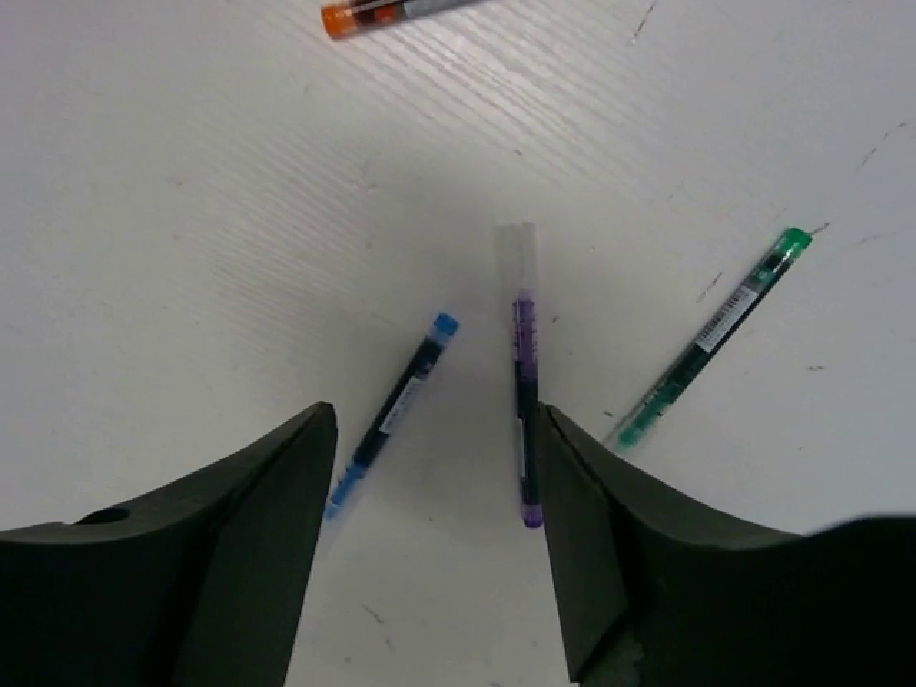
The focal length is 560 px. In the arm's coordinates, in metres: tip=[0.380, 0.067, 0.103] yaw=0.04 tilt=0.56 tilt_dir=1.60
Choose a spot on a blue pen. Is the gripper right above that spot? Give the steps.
Blue pen: at (444, 328)
Spot straight below the gripper: (442, 322)
Error right in the picture: about 0.001 m
Error up in the picture: about -0.003 m
Picture right, in the arm's axes = (cos(yaw), sin(yaw)) = (cos(0.04), sin(0.04)) = (0.999, 0.040)
Picture up, in the arm's axes = (-sin(yaw), cos(yaw)) = (-0.040, 0.999)
Move = error right * picture right + error up * picture up = 0.001 * (0.999, 0.040) + (-0.003) * (-0.040, 0.999) = (0.001, -0.003) m
Goal = tip + move = (0.380, 0.067) + (0.001, -0.003) = (0.381, 0.064) m
Distance to move = sqrt(0.001^2 + (-0.003)^2) = 0.003 m
Lined up (within 0.02 m)? 0.003 < 0.02, so yes
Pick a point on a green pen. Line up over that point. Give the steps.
Green pen: at (793, 242)
Spot straight below the gripper: (442, 322)
Error right in the picture: about 0.138 m
Error up in the picture: about 0.034 m
Picture right, in the arm's axes = (cos(yaw), sin(yaw)) = (cos(0.04), sin(0.04)) = (0.999, 0.040)
Picture up, in the arm's axes = (-sin(yaw), cos(yaw)) = (-0.040, 0.999)
Move = error right * picture right + error up * picture up = 0.138 * (0.999, 0.040) + 0.034 * (-0.040, 0.999) = (0.137, 0.039) m
Goal = tip + move = (0.380, 0.067) + (0.137, 0.039) = (0.517, 0.106) m
Distance to move = sqrt(0.137^2 + 0.039^2) = 0.142 m
Lined up before the move (within 0.02 m)? 0.142 >= 0.02, so no
